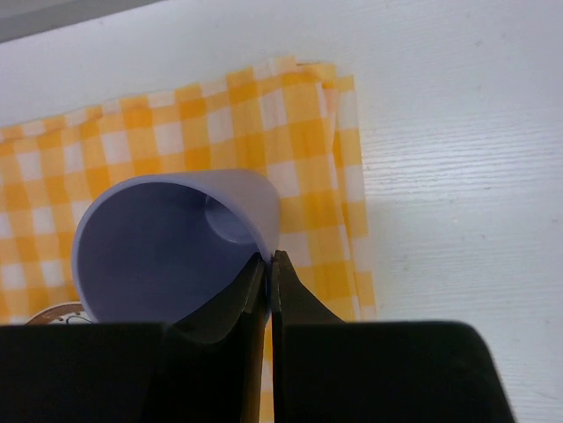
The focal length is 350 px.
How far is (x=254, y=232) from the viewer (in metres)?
0.131

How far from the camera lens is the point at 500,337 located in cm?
25.2

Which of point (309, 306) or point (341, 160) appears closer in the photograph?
point (309, 306)

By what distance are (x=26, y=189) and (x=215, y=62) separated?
21.4cm

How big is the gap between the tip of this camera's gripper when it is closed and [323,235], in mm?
115

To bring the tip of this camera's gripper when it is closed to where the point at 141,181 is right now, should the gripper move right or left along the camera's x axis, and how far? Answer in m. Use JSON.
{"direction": "left", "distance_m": 0.052}

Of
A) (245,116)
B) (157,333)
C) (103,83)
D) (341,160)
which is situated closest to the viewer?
(157,333)

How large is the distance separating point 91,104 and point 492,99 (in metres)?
0.335

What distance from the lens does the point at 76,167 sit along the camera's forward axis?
306 mm

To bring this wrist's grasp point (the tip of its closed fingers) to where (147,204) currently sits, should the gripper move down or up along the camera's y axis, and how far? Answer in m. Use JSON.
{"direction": "up", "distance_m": 0.024}

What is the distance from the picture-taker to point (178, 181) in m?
0.134

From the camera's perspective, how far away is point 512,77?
0.244 metres

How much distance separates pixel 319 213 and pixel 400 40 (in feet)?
0.472

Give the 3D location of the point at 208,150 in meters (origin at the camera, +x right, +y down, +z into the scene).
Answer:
(-0.062, -0.052, 0.285)

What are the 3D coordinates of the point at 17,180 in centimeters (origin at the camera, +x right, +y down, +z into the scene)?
(-25.0, -3.2, 32.3)

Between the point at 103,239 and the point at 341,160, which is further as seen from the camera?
the point at 341,160

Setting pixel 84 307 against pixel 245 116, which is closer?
pixel 84 307

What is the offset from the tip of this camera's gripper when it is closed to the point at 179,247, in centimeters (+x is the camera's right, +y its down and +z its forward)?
(-5.6, 0.0, 5.7)

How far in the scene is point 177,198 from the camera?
0.660 ft

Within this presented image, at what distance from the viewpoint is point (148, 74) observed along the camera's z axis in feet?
1.000

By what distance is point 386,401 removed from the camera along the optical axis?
0.095 ft

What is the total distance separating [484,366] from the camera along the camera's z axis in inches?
1.24

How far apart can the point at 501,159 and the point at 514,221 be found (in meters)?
0.045

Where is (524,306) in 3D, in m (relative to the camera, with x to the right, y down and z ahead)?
(0.174, 0.066, 0.247)

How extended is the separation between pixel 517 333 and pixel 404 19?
0.803 feet

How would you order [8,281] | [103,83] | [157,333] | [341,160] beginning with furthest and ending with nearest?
1. [8,281]
2. [103,83]
3. [341,160]
4. [157,333]
